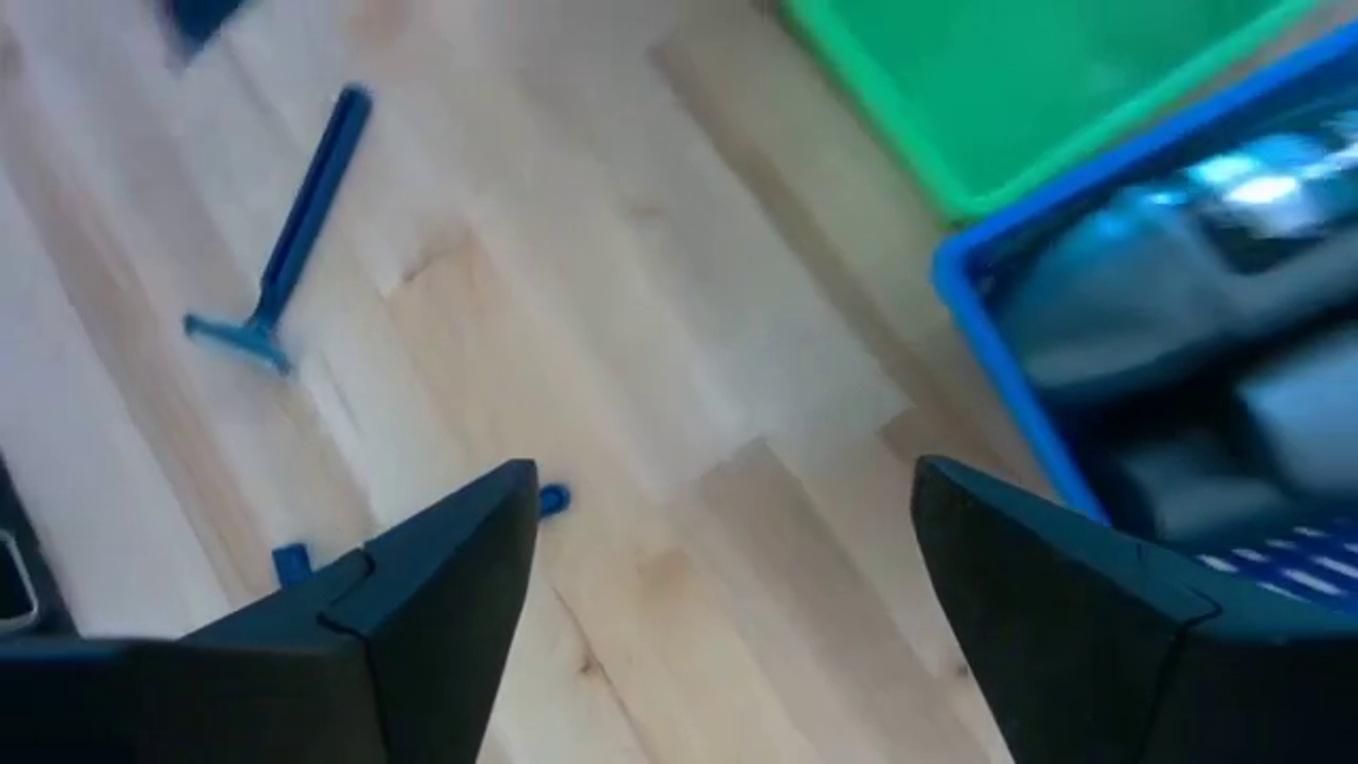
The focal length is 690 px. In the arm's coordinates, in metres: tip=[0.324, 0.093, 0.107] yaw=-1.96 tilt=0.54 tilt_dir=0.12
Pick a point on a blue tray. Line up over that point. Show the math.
Blue tray: pixel (1318, 71)
Where the gripper would land: (814, 478)
Gap right in the picture ≈ 0.114 m
Gap up in the picture ≈ 0.090 m
Picture right, in the arm's axes = (cos(yaw), sin(yaw)) = (cos(-1.96), sin(-1.96)) = (-0.379, -0.925)
Picture up, in the arm's axes = (-sin(yaw), cos(yaw)) = (0.925, -0.379)
Move = gap right × picture right + gap up × picture up = 0.114 × (-0.379, -0.925) + 0.090 × (0.925, -0.379) = (0.040, -0.140) m
Target = tip + move = (0.324, 0.093) + (0.040, -0.140) = (0.364, -0.047) m
Length of the move = √(0.040² + (-0.140)²) = 0.146 m
Already lined up (within 0.02 m)? 0.146 ≥ 0.02, so no
